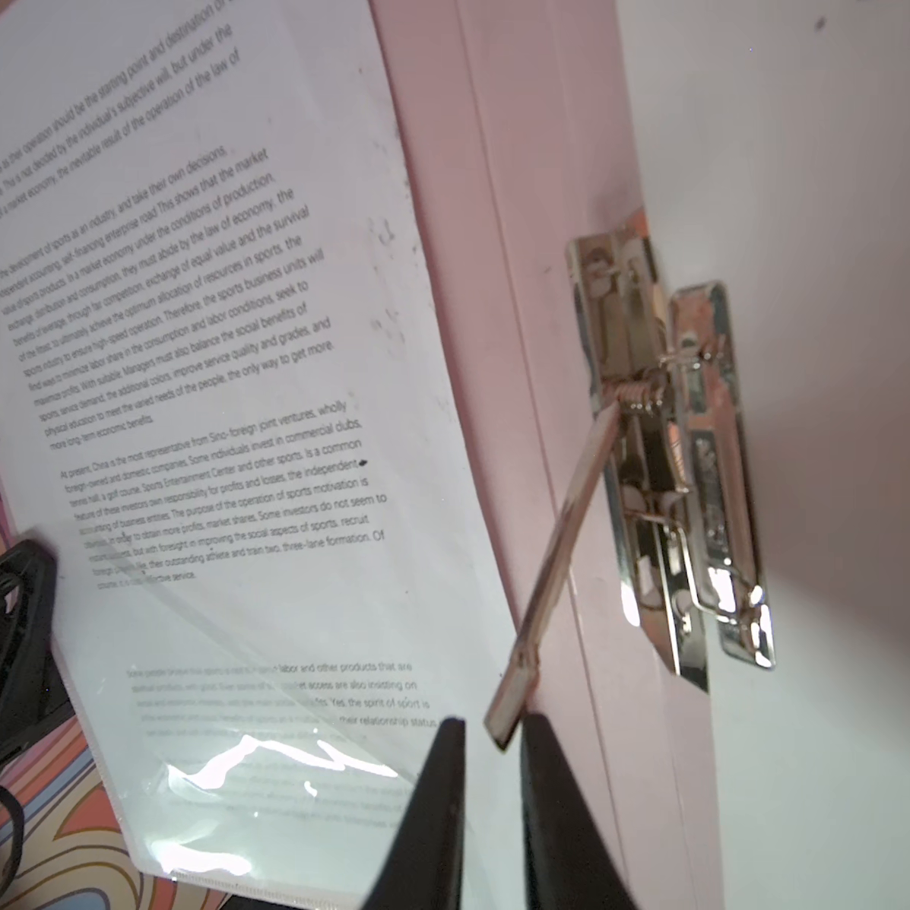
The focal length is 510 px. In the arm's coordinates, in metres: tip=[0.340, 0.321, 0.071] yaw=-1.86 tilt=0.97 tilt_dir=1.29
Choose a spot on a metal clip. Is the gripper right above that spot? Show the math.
Metal clip: at (663, 445)
Spot straight below the gripper: (668, 615)
Gap right in the image ≈ -0.008 m
Gap up in the image ≈ 0.039 m
Image right, in the arm's axes = (cos(yaw), sin(yaw)) = (cos(-1.86), sin(-1.86)) = (-0.285, -0.958)
Image up, in the arm's axes = (-sin(yaw), cos(yaw)) = (0.958, -0.285)
Move = gap right × image right + gap up × image up = -0.008 × (-0.285, -0.958) + 0.039 × (0.958, -0.285) = (0.040, -0.003) m
Target = tip + move = (0.340, 0.321) + (0.040, -0.003) = (0.380, 0.318) m
Distance to move = √(0.040² + (-0.003)²) = 0.040 m
Lined up (within 0.02 m)? 0.040 ≥ 0.02, so no
